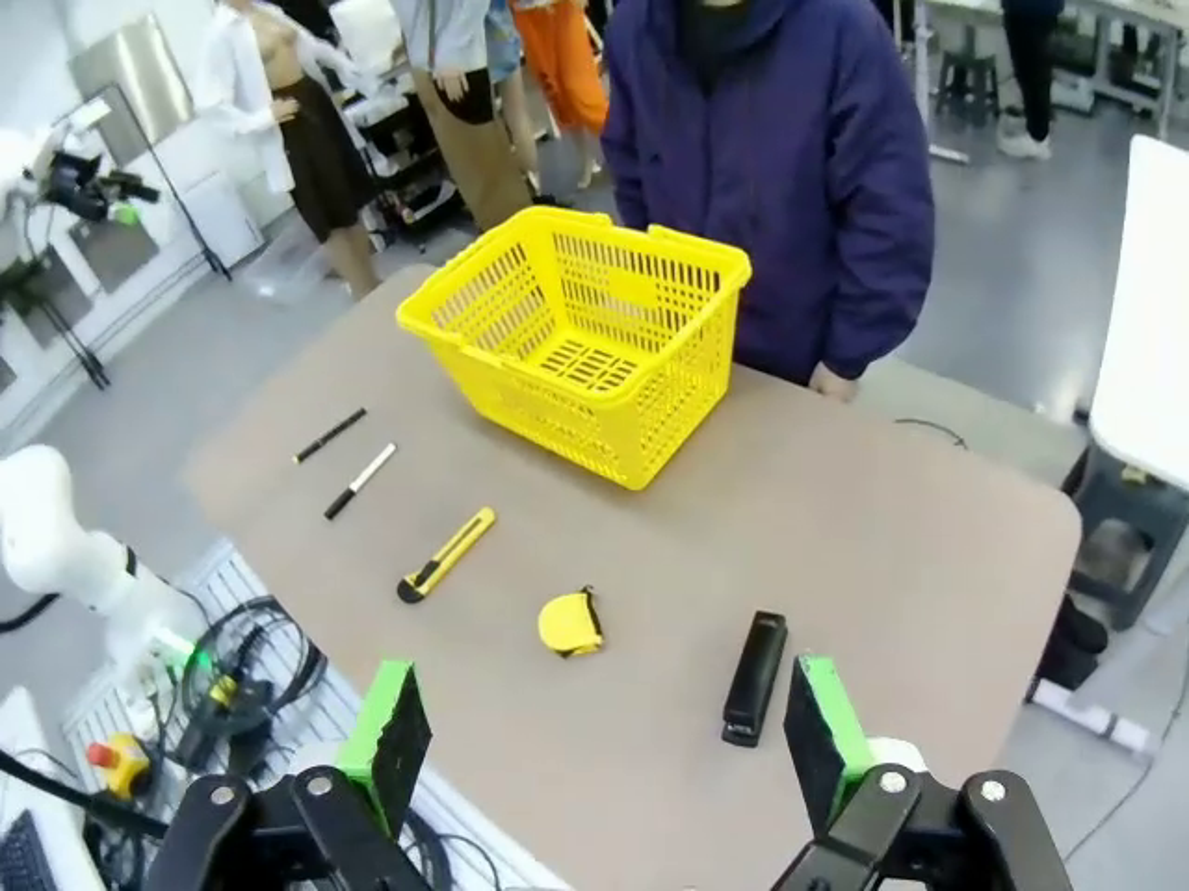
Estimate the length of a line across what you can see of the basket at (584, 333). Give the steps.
Actual size ≈ 37.3 cm
Edge pixels: (457, 256), (726, 390)
Size in the image = √((726 - 457)² + (390 - 256)²) = 301 px
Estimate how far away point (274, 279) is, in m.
3.27
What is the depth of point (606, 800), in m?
0.54
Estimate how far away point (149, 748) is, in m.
0.79
